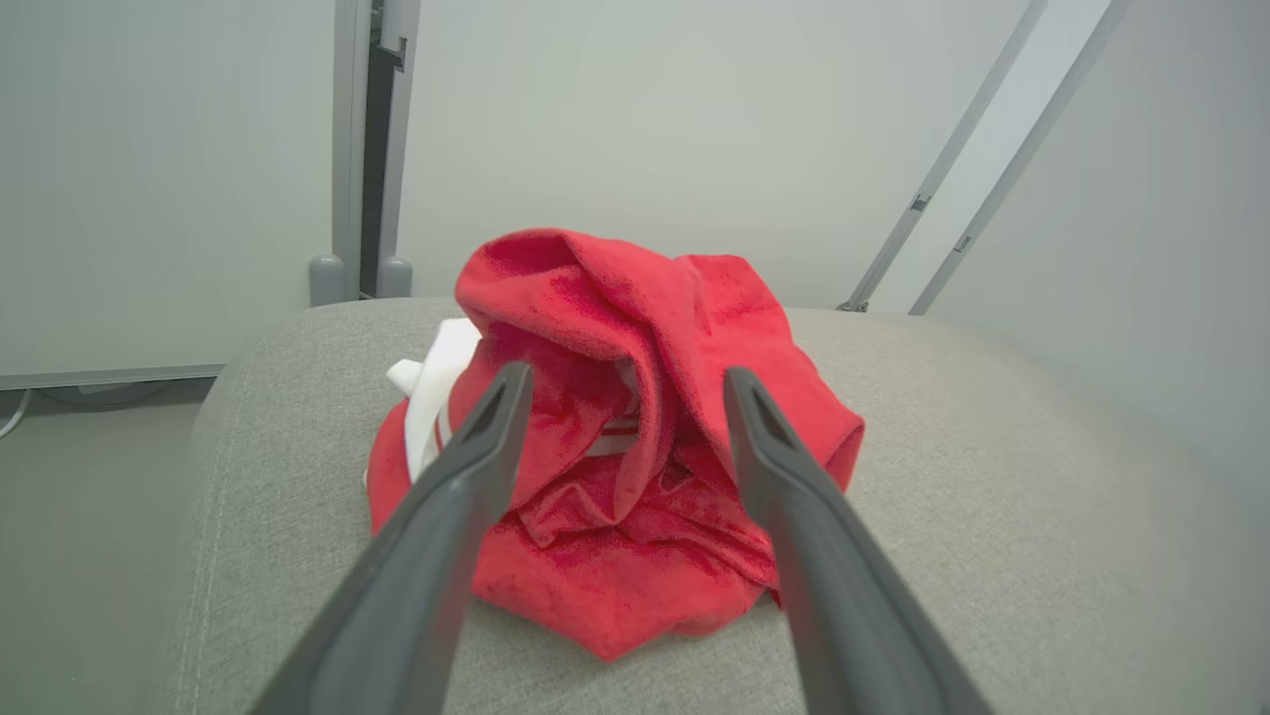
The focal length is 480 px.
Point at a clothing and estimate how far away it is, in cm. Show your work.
Pixel: (635, 467)
Opposite edges: (640, 645), (666, 257)
Apparent size = √((666 − 640)² + (645 − 257)²) = 389 px
Actual size ≈ 13.2 cm
Distance = focal length × actual size / apparent size = 480 × 13.2 / 389 = 16.3 cm
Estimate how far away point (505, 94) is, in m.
0.57
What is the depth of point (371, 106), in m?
0.52
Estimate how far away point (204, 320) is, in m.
0.56
